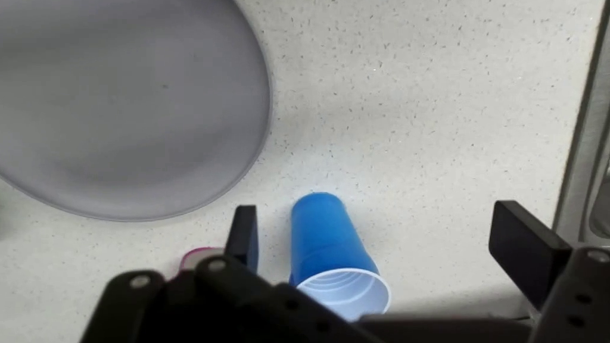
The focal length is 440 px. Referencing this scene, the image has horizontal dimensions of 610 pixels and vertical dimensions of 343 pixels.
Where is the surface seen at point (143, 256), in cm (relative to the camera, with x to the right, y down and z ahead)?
(-17.8, 9.4, 47.3)

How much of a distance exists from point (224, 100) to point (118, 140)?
104mm

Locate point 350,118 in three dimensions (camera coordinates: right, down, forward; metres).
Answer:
(0.041, -0.048, 0.398)

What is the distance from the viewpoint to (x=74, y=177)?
39.8cm

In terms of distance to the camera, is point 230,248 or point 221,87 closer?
point 230,248

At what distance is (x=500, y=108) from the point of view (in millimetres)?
406

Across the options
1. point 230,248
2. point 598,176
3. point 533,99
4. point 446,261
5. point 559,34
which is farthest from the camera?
point 446,261

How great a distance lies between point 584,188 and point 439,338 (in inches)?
18.07

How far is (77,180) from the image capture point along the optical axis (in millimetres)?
400

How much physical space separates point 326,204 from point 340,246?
6.6 centimetres

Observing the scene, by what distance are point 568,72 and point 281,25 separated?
10.00 inches

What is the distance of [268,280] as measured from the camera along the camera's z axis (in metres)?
0.514

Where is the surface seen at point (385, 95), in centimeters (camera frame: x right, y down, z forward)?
(7.1, -6.7, 38.7)

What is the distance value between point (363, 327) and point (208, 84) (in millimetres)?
300

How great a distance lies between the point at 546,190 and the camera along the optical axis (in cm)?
47.1

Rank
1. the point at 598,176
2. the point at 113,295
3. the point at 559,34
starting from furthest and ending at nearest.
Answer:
the point at 598,176 → the point at 559,34 → the point at 113,295

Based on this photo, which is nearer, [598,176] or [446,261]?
[598,176]

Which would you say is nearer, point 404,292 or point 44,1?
point 44,1

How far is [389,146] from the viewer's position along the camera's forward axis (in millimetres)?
420

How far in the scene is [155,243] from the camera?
0.464 m

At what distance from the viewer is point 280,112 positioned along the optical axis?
1.275 feet

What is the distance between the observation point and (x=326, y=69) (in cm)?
36.9

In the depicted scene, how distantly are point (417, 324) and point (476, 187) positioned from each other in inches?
15.47
